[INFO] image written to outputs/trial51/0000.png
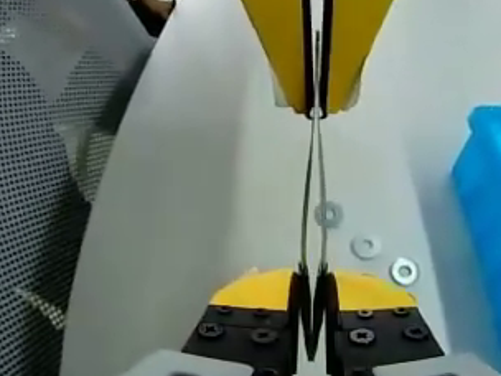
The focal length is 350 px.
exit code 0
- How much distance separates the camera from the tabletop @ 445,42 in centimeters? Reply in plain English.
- 28.9 cm, roughly.
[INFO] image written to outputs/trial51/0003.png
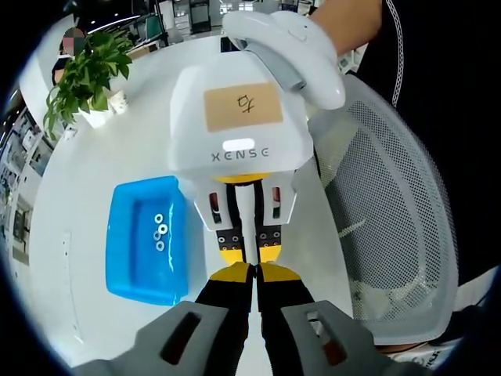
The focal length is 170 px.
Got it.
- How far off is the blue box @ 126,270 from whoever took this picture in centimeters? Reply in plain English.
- It's roughly 17.5 cm from the lens.
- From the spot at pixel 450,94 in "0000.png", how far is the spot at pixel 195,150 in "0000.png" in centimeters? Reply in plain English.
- Best guess: 20.7 cm.
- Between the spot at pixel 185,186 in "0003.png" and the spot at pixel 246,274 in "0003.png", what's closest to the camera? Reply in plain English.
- Closer: the spot at pixel 246,274 in "0003.png"
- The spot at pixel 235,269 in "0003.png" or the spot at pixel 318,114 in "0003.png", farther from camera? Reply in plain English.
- Looks like the spot at pixel 318,114 in "0003.png".
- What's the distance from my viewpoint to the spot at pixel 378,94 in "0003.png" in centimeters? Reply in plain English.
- Estimated at 17.3 cm.
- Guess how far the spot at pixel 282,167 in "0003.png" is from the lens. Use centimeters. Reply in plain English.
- The camera is 5.7 cm from the spot at pixel 282,167 in "0003.png".
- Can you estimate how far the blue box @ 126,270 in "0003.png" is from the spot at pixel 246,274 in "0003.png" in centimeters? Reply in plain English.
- 22.3 cm
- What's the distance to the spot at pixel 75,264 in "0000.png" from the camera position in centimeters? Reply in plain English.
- About 21.9 cm.
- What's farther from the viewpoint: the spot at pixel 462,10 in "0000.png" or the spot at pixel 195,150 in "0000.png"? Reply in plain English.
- The spot at pixel 462,10 in "0000.png", I'd say.
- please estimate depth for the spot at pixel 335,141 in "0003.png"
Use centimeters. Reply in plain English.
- The camera is 27.8 cm from the spot at pixel 335,141 in "0003.png".
